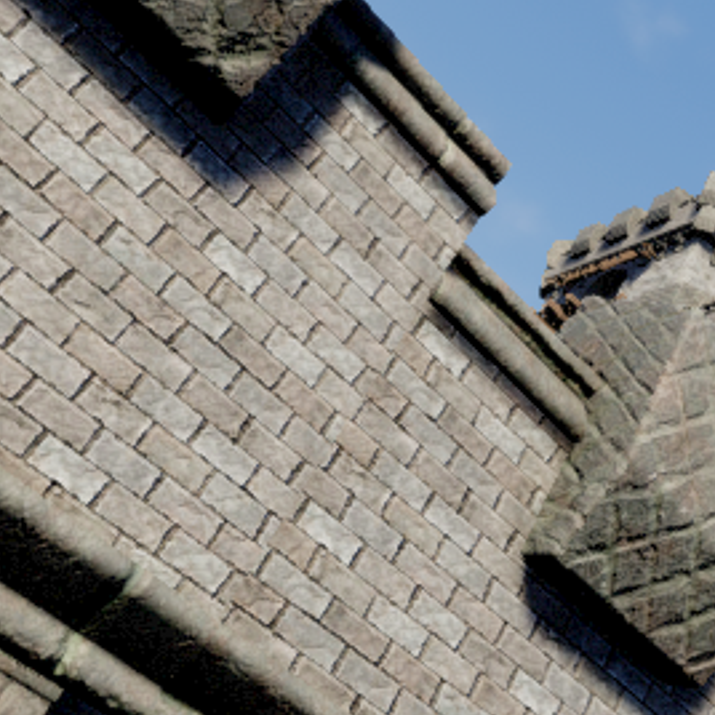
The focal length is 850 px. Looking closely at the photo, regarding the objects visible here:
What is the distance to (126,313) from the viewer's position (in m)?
3.77

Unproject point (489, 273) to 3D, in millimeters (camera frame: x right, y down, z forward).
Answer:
(779, -482, 4923)

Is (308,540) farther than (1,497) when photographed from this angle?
Yes

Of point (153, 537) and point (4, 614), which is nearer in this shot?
point (4, 614)

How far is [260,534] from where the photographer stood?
387 cm

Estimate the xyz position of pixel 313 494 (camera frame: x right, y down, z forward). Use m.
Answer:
(-0.20, 0.66, 4.07)

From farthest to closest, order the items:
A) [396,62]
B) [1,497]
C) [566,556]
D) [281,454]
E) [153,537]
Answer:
[396,62], [566,556], [281,454], [153,537], [1,497]

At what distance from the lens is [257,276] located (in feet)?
13.5

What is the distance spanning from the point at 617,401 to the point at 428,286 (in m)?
1.34

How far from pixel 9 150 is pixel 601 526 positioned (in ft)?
11.0

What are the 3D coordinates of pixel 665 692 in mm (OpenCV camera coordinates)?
(1870, 2023, 4971)

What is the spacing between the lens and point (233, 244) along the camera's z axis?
13.4 feet

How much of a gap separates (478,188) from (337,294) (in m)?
1.13

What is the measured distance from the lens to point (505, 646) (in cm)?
446

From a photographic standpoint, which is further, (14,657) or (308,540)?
(308,540)

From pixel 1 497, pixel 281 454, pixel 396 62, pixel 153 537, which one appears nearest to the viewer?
pixel 1 497

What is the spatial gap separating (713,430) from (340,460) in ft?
7.42

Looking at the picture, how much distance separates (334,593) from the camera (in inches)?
159

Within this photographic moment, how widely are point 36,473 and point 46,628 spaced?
62cm

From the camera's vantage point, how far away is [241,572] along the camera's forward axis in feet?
12.4

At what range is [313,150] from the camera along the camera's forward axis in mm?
4418

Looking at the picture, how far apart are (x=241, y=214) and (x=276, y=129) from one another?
52 centimetres

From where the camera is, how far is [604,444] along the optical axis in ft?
15.5
